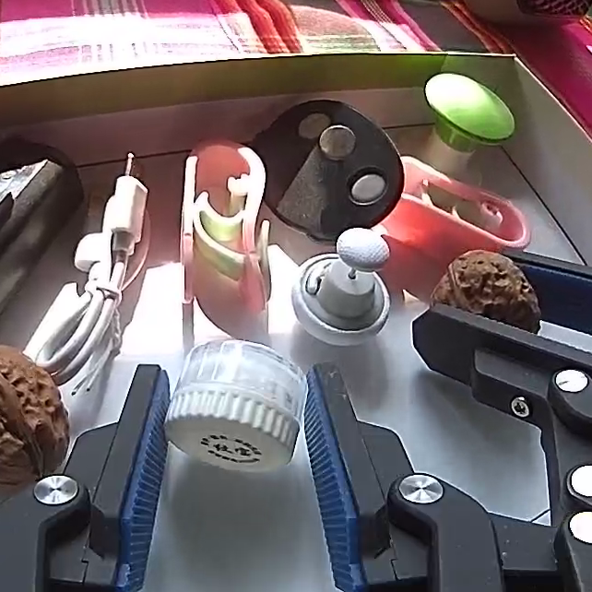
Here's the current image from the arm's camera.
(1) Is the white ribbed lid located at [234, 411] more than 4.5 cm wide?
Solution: No
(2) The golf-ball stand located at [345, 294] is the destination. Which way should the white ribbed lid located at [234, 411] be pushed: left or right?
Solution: right
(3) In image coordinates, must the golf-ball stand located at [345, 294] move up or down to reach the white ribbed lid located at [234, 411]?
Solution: down
